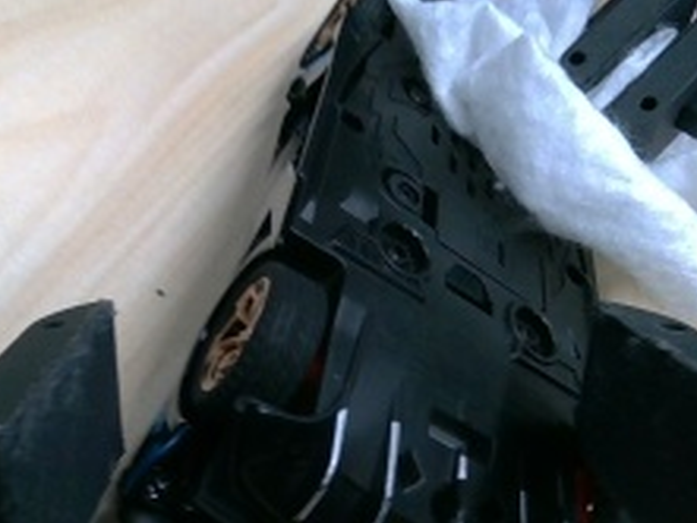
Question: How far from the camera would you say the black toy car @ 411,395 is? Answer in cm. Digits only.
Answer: 8.2

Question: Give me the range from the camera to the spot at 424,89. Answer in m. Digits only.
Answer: 0.126

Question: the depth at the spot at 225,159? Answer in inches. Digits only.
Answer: 6.2

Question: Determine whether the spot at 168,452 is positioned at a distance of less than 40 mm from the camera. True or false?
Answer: False

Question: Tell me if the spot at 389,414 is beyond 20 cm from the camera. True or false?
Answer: False

